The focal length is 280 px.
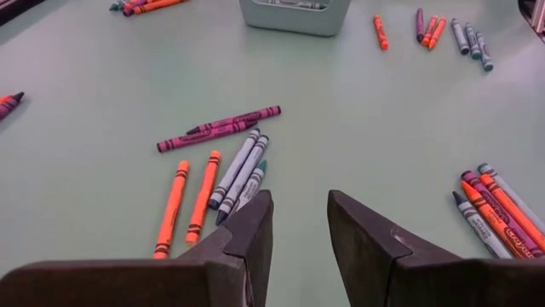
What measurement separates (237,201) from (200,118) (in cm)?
10.6

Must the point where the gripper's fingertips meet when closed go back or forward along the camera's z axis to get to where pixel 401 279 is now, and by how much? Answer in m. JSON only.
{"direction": "back", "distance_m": 0.054}

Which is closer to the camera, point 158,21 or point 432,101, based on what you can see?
point 432,101

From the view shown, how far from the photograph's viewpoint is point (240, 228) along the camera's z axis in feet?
0.240

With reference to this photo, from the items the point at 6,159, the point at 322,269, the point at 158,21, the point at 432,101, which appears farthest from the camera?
the point at 158,21

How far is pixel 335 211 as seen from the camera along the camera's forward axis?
0.094m

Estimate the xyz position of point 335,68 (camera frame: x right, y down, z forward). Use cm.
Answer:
(7.3, -10.6, 33.4)

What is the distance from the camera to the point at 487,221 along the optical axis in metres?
0.210

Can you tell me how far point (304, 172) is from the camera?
23.9 centimetres

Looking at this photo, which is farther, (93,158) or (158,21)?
(158,21)

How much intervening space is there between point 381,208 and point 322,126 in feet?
0.317

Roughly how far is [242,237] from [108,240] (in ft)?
0.587

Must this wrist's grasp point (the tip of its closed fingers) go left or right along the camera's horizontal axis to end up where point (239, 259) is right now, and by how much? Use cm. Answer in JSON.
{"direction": "left", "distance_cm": 1.8}

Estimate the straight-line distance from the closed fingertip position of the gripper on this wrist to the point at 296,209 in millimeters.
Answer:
111

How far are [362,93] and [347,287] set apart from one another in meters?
0.257

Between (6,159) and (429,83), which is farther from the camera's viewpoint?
(429,83)

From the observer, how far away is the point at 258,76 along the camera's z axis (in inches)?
12.67

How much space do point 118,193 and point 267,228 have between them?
7.39 inches

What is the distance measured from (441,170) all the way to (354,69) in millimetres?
156

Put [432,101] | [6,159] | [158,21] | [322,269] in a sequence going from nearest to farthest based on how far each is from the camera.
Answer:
1. [322,269]
2. [6,159]
3. [432,101]
4. [158,21]

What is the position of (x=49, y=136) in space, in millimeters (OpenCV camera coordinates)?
(-214, -18, 259)

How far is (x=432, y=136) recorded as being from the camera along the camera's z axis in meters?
0.268

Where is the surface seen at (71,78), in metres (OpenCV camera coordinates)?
(-0.234, -0.090, 0.313)

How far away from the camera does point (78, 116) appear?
0.276 metres

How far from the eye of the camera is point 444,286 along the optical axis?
0.043 meters

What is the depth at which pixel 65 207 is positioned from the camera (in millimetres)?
216

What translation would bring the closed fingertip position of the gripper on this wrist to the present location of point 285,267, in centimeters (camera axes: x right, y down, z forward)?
(-0.3, 5.8, 8.1)
